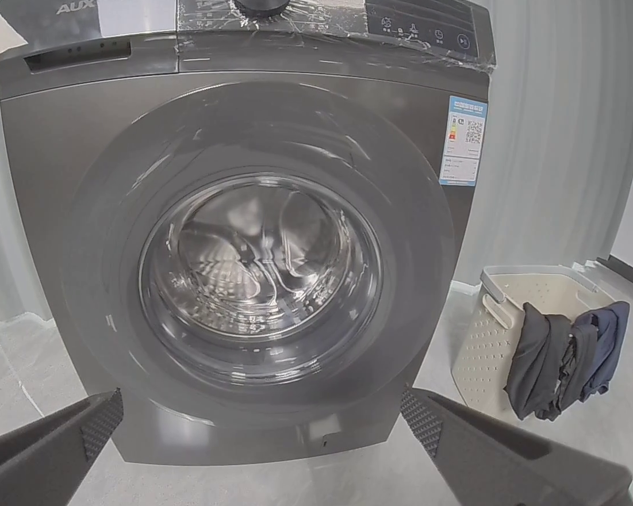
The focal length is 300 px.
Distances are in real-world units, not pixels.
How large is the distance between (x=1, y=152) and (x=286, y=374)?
3.315 ft

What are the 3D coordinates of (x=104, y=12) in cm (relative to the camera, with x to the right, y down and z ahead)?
(-18.5, -22.8, 18.3)

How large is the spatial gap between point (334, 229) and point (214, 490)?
56.9cm

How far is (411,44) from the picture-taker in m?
0.28

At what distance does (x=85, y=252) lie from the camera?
255mm

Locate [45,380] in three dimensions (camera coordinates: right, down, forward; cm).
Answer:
(-75.5, 38.4, 59.8)

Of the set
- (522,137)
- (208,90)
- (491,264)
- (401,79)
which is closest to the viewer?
(208,90)

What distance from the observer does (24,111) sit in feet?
0.64

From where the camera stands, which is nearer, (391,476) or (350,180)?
(350,180)

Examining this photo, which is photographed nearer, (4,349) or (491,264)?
(4,349)

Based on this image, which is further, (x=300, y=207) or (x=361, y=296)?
(x=361, y=296)

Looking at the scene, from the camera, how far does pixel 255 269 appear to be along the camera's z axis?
0.40m

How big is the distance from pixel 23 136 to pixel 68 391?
0.74 meters

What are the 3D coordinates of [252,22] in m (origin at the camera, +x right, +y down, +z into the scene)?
(-0.050, -0.213, 0.228)

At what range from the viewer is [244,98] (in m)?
0.23

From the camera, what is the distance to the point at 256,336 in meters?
0.44

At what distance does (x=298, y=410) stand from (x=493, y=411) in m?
0.55

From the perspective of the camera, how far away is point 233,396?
0.39 m

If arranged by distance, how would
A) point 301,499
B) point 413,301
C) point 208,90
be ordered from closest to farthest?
point 208,90, point 413,301, point 301,499

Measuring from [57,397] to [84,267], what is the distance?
651 millimetres

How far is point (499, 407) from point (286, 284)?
25.21 inches

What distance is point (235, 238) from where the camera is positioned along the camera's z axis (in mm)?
367

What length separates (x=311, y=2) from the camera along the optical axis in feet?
0.78
